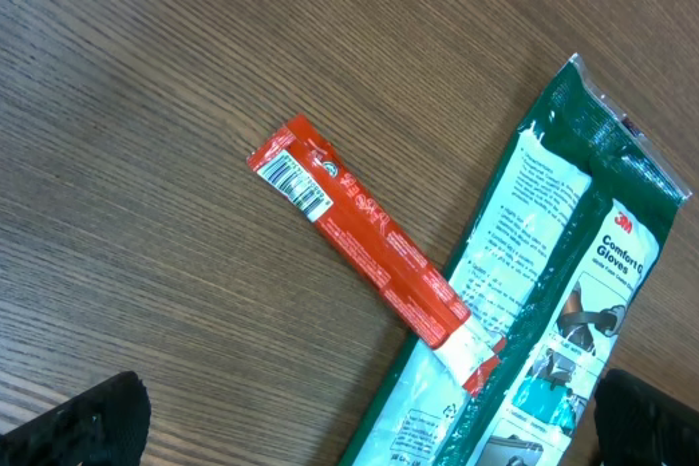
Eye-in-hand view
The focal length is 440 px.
**So how far away from us is the red stick packet at (295, 161) in this picture? (in mm) Answer in JSON.**
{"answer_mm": 193}

**How far should you strafe to line up with the red stick packet at (295, 161)? (in mm) Answer in JSON. Count right as positive.**
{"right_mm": -35}

**tell me up or down in the wrist image to point at the red stick packet at (295, 161)
Answer in JSON.**
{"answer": "up"}

